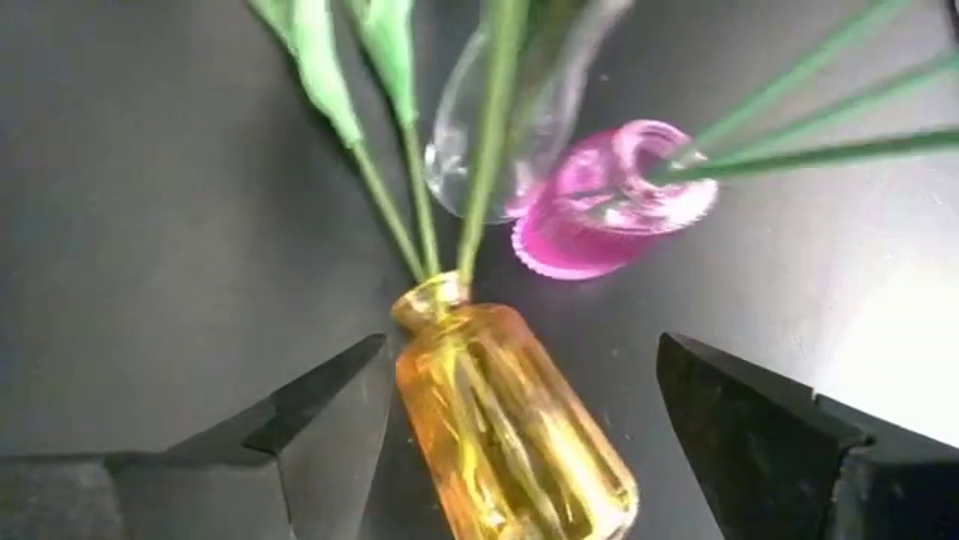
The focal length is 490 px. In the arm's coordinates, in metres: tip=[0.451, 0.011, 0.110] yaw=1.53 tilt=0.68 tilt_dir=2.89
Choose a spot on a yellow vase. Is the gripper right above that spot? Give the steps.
Yellow vase: pixel (502, 428)
Going straight down, the gripper lands at: (492, 377)
Error right in the image ≈ 0.003 m
Error up in the image ≈ -0.016 m
Image right, in the arm's axes = (cos(yaw), sin(yaw)) = (cos(1.53), sin(1.53)) = (0.041, 0.999)
Image up, in the arm's axes = (-sin(yaw), cos(yaw)) = (-0.999, 0.041)
Move = error right × image right + error up × image up = 0.003 × (0.041, 0.999) + (-0.016) × (-0.999, 0.041) = (0.016, 0.002) m
New position = tip + move = (0.451, 0.011) + (0.016, 0.002) = (0.467, 0.013) m
Distance to move = √(0.016² + 0.002²) = 0.016 m
Lined up (within 0.02 m)? 0.016 < 0.02, so yes
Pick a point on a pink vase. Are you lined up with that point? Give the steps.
Pink vase: pixel (609, 203)
Going straight down, the gripper lands at: (492, 377)
Error right in the image ≈ 0.040 m
Error up in the image ≈ 0.061 m
Image right, in the arm's axes = (cos(yaw), sin(yaw)) = (cos(1.53), sin(1.53)) = (0.041, 0.999)
Image up, in the arm's axes = (-sin(yaw), cos(yaw)) = (-0.999, 0.041)
Move = error right × image right + error up × image up = 0.040 × (0.041, 0.999) + 0.061 × (-0.999, 0.041) = (-0.059, 0.042) m
New position = tip + move = (0.451, 0.011) + (-0.059, 0.042) = (0.392, 0.053) m
Distance to move = √((-0.059)² + 0.042²) = 0.072 m
Lined up (within 0.02 m)? 0.072 ≥ 0.02, so no
